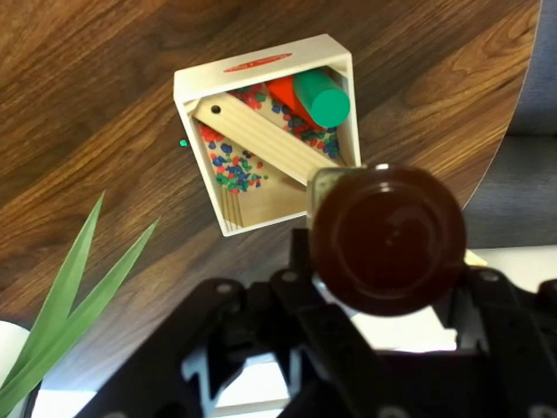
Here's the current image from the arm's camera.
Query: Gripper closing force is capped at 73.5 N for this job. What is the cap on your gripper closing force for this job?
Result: 73.5 N
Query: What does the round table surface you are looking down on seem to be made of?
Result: It seems to be made of wood, with a visible dark grain.
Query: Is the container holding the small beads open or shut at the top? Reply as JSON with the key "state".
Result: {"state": "open"}
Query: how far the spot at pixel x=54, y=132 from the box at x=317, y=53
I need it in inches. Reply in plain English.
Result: Estimated: 9.0 inches.
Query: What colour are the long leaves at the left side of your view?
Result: The long leaves are green.
